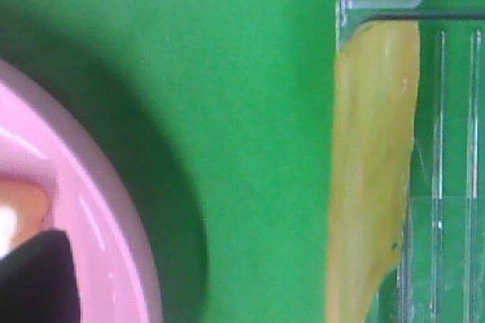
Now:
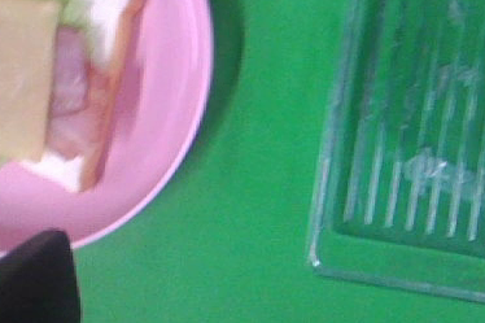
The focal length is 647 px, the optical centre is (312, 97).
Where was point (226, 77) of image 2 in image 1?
[193, 289]
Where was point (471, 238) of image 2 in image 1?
out of view
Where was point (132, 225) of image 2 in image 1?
out of view
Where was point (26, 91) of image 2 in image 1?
out of view
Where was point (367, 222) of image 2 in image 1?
out of view
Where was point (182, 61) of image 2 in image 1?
[124, 283]
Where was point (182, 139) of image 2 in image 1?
out of view
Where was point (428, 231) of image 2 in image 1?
out of view
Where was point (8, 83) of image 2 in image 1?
out of view
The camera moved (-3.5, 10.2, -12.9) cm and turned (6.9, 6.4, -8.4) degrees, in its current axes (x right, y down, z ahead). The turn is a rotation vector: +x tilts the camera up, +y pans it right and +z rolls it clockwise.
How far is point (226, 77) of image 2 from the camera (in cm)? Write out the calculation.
Match in image 1: (193, 289)
Lens distortion: small
With the camera's turn undone = (193, 289) rotated by (-6.9, -6.4, 8.4) degrees = (74, 358)
Shift in y = 358 - 77 = 281 px
Pixels from centre = 358 - 97 = 261 px
Depth = (focal length × move down - pixels from centre × move ahead) / shift = (647 × 10.2 - 261 × (-12.9)) / 281 = (6599.4 - (-3366.9)) / 281 = 9966.3 / 281 = 35.5 cm
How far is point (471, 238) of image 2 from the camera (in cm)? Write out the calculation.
Match in image 1: out of view, so can't triangulate
Depth by eye ≈ 34.9 cm
